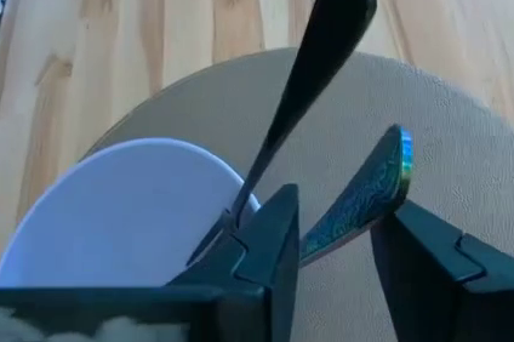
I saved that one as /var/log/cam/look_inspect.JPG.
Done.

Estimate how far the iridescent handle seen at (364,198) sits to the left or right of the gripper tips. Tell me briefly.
My estimate is 0.1 in right.
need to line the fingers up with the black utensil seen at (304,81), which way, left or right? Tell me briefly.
That's left.
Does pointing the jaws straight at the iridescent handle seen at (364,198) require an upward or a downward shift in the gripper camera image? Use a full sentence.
Go up to aim at the iridescent handle seen at (364,198).
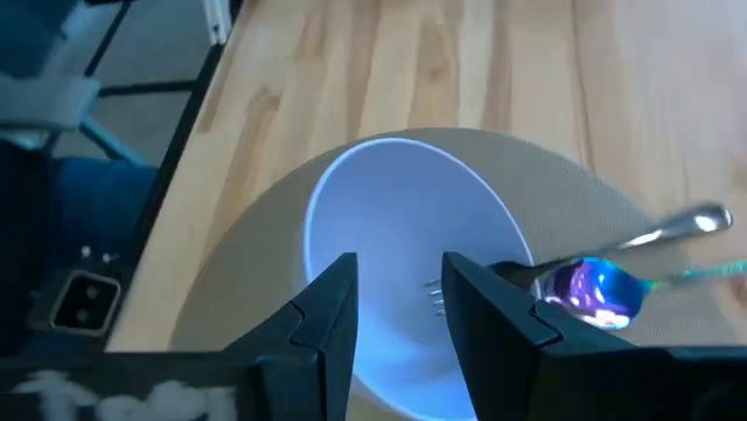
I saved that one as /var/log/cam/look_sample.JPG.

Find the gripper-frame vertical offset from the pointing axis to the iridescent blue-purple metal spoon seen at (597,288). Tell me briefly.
I'd say 2.6 in down.
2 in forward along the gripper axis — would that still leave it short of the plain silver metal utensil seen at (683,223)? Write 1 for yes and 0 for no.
1
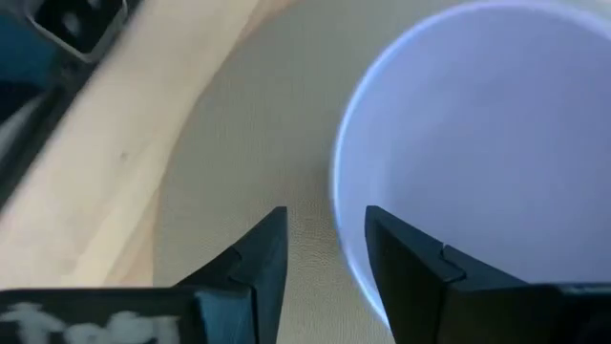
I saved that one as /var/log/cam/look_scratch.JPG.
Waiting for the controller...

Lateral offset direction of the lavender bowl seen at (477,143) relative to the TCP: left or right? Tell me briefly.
Right, judging by the image.
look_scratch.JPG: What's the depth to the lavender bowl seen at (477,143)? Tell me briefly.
Roughly 6.9 in.
